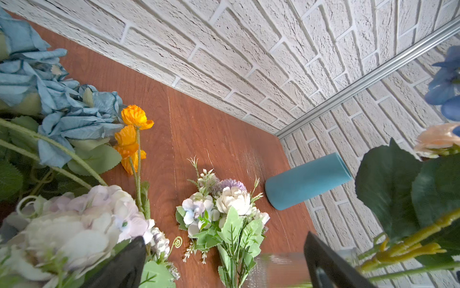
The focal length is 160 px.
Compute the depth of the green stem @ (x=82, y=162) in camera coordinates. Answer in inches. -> 6.6 in
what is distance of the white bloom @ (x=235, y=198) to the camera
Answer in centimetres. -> 24.7 cm
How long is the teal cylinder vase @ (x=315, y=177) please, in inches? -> 8.5 in
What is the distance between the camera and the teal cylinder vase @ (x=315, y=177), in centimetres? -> 41.5 cm
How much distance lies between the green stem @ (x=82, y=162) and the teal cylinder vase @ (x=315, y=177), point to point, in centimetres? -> 45.6 cm
